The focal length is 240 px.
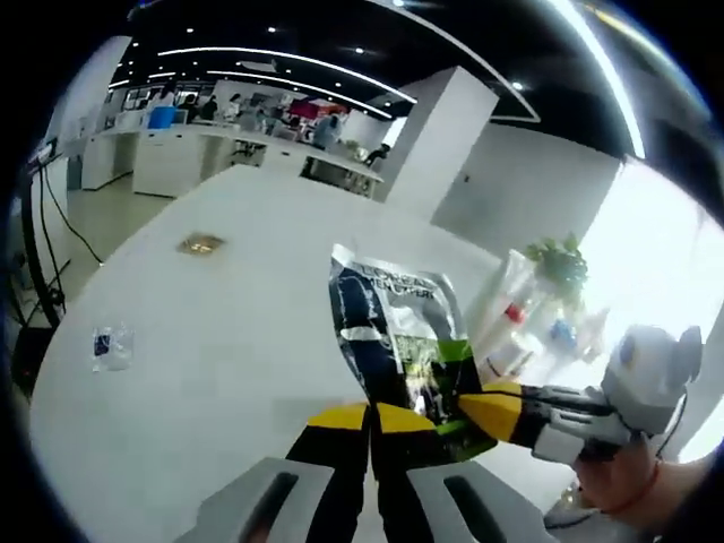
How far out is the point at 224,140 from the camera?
2.034 meters

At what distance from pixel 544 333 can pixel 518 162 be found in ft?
8.490

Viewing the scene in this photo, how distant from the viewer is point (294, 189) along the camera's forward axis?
715 millimetres

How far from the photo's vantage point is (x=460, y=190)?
3003 mm

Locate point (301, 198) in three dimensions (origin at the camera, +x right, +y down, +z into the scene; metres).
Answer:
(-0.216, -0.288, 0.660)

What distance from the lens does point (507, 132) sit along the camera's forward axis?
7.582ft

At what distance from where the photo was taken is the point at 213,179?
537 millimetres

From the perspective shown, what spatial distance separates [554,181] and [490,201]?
912 mm

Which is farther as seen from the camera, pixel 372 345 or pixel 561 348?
pixel 561 348

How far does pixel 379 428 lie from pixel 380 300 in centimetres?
8.5

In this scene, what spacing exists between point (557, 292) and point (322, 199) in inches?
38.98

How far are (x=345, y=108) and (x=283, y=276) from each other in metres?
5.258

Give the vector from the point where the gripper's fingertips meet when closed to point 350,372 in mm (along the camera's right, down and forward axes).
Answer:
(-22, 35, 125)

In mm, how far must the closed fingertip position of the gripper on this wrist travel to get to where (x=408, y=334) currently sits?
46

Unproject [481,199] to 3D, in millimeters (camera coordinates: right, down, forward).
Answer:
(1395, -1215, 2691)

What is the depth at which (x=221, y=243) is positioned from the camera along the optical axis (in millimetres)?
326

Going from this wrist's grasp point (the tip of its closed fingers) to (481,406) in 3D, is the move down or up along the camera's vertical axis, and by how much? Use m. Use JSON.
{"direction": "down", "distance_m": 0.023}

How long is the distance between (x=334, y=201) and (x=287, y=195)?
0.176 meters

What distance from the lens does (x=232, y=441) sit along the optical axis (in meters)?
0.137

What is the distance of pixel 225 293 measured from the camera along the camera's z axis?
25.6 cm

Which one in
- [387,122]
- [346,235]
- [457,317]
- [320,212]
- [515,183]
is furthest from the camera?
[387,122]

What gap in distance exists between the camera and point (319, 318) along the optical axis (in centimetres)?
29.8

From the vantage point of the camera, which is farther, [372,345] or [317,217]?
[317,217]

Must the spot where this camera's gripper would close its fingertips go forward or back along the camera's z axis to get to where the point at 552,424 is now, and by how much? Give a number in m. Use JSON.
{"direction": "back", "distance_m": 0.029}

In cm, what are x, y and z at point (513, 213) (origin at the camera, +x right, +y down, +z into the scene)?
(158.8, -91.6, 227.2)

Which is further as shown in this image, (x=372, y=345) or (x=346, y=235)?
(x=346, y=235)

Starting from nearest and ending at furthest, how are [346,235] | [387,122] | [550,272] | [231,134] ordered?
[346,235] → [550,272] → [231,134] → [387,122]
